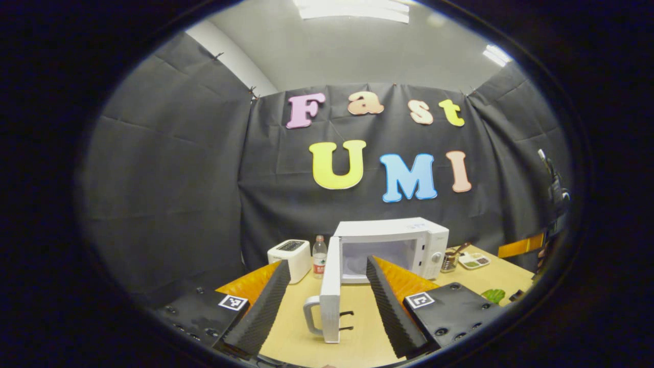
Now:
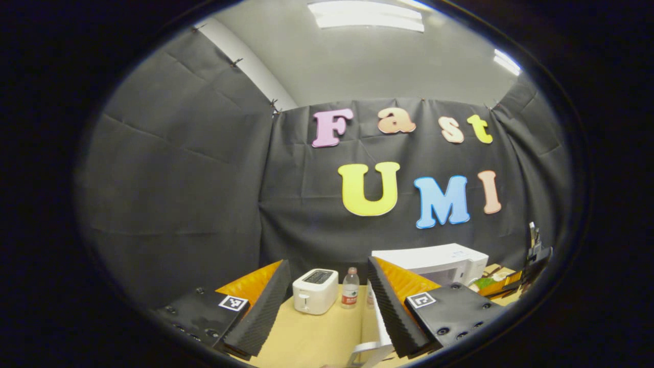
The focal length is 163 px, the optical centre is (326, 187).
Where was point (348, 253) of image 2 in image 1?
[319, 224]
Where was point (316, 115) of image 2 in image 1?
[290, 100]
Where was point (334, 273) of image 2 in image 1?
[305, 242]
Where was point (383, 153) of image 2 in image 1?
[352, 132]
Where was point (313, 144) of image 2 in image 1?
[287, 125]
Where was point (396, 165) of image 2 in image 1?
[363, 143]
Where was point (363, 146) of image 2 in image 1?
[333, 126]
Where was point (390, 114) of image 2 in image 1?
[360, 97]
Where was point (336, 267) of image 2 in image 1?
[307, 237]
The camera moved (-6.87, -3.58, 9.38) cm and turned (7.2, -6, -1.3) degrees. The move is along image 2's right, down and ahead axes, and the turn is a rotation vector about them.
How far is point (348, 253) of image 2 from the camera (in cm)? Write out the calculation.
Same point in image 1: (319, 224)
Lens distortion: too large to triangulate
Depth ≈ 79.7 cm
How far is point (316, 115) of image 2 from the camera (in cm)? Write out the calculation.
Same point in image 1: (290, 100)
Lens distortion: too large to triangulate
Depth ≈ 116.0 cm
